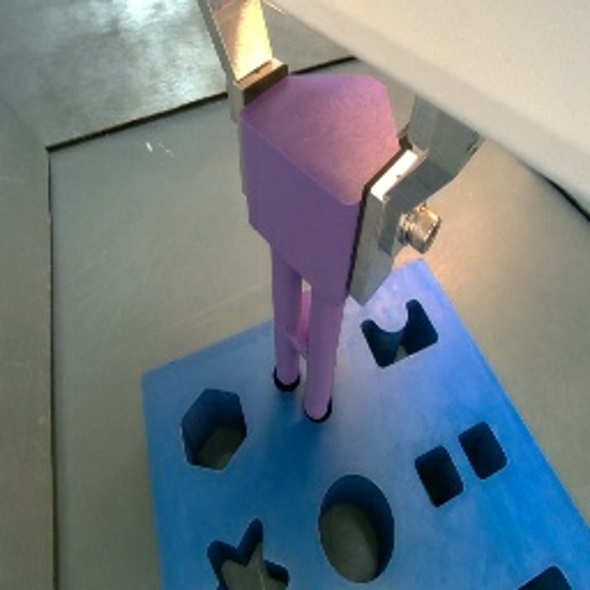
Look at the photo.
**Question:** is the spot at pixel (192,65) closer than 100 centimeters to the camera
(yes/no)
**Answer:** Yes

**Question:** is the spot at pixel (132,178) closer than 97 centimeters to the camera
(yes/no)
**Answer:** Yes

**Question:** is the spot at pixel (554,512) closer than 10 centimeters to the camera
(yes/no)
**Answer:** No

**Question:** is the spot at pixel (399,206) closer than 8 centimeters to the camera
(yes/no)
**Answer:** No

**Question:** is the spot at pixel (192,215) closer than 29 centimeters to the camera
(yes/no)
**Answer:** No

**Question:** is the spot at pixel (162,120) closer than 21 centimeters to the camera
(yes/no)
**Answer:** No

